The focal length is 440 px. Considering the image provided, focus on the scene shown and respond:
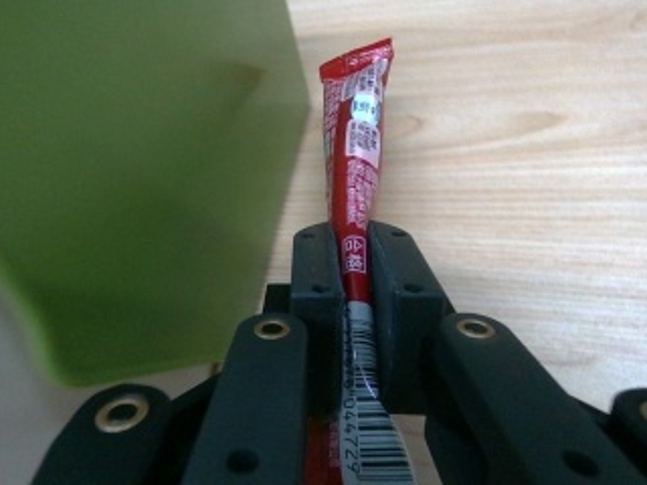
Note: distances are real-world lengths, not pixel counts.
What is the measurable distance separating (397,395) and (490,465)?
0.089 feet

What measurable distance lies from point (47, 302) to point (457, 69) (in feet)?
0.605

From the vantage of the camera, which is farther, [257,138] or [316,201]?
[316,201]

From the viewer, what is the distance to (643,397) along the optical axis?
2.32 inches

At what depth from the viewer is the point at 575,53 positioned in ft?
0.609

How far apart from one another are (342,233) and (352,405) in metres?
0.043

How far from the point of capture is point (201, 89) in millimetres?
104

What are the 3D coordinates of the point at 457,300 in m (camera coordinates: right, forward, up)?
(0.040, 0.133, -0.017)

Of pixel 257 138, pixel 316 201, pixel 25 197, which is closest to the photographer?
pixel 25 197

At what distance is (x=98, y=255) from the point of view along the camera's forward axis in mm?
73

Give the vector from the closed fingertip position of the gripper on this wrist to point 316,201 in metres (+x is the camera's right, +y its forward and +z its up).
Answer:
(-0.007, 0.053, 0.022)

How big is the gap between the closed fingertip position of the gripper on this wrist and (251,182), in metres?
0.042

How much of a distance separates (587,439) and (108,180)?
7.8 centimetres

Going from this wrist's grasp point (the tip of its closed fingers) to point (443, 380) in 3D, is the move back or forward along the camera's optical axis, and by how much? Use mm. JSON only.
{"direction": "back", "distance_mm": 43}

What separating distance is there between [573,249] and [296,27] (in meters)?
0.184

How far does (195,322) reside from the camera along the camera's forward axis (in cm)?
10.4

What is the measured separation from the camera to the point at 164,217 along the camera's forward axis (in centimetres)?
9.1

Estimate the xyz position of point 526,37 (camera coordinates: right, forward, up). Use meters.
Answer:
(0.090, 0.198, 0.091)

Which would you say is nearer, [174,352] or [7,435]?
[7,435]

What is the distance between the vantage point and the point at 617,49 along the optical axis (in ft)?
0.598

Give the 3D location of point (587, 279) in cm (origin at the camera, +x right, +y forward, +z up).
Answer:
(7.6, 12.9, -1.1)

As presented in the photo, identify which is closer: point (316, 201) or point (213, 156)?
point (213, 156)

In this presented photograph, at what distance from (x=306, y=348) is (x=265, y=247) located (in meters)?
0.081

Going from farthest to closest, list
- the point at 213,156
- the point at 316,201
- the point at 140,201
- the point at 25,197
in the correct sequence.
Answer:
the point at 316,201 → the point at 213,156 → the point at 140,201 → the point at 25,197

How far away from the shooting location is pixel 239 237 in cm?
12.7

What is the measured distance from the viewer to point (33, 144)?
0.060m

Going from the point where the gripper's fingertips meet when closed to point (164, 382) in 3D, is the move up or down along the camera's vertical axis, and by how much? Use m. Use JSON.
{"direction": "down", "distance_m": 0.026}
